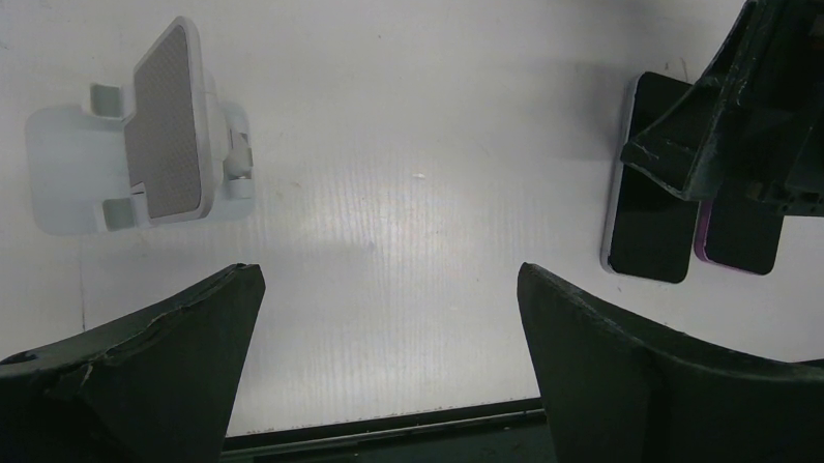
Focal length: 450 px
The fingertips would draw even with the phone seen at (651, 219) after a forward move of 12.5 centimetres.
I need to move sideways to line up with the phone seen at (651, 219), and the move is 18.8 centimetres right.
